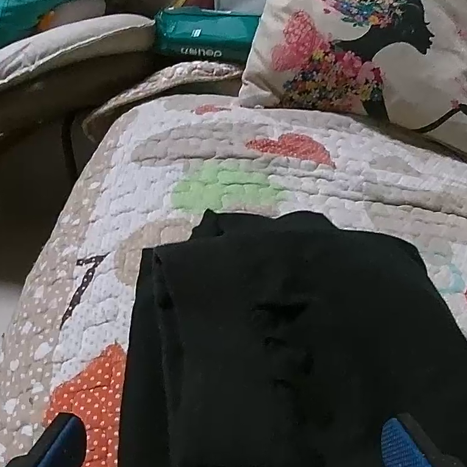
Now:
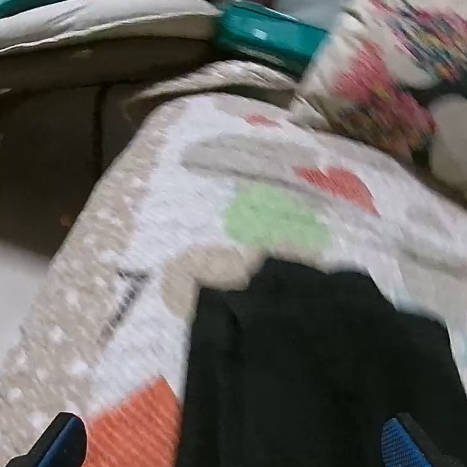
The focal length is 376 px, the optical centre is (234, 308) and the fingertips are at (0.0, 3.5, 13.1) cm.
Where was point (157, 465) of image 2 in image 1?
[113, 426]
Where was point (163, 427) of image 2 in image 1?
[118, 388]
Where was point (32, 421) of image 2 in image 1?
[6, 409]
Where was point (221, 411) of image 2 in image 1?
[162, 358]
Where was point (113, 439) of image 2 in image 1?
[73, 408]
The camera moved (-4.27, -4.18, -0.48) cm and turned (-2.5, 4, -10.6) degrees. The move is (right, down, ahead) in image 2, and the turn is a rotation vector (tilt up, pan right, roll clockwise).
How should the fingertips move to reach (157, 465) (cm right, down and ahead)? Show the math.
Same point in image 1: (113, 426)
Lens distortion: noticeable, but triangulation still works here
Corrected for the turn = (113, 426) rotated by (2.5, -4, 10.6) degrees = (66, 384)
Shift in x = 66 - 157 = -91 px
Pixels from centre = 66 - 234 = -168 px
Depth = (focal length × move right - pixels from centre × move ahead) / shift = (376 × (-4.27) - (-168) × (-0.48)) / (-91) = (-1605.52 - 80.64) / (-91) = -1686.16 / (-91) = 18.5 cm
Right of the camera ≈ -4.1 cm
Down from the camera ≈ 8.4 cm
From the fingertips = (right, down, depth) - fingertips = (-4.1, 8.4, 18.5) - (0.0, 3.5, 13.1) = (-4.1, 4.9, 5.4) cm
Would the fingertips close on that exact spot? no
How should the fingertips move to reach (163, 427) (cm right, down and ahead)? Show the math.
Same point in image 1: (118, 388)
Lens distortion: small
Corrected for the turn = (118, 388) rotated by (2.5, -4, 10.6) degrees = (78, 347)
Shift in x = 78 - 163 = -85 px
Pixels from centre = 78 - 234 = -156 px
Depth = (focal length × move right - pixels from centre × move ahead) / shift = (376 × (-4.27) - (-156) × (-0.48)) / (-85) = (-1605.52 - 74.88) / (-85) = -1680.4 / (-85) = 19.8 cm
Right of the camera ≈ -4.0 cm
Down from the camera ≈ 6.5 cm
From the fingertips = (right, down, depth) - fingertips = (-4.0, 6.5, 19.8) - (0.0, 3.5, 13.1) = (-4.0, 3.0, 6.7) cm
Would the fingertips close on that exact spot? no
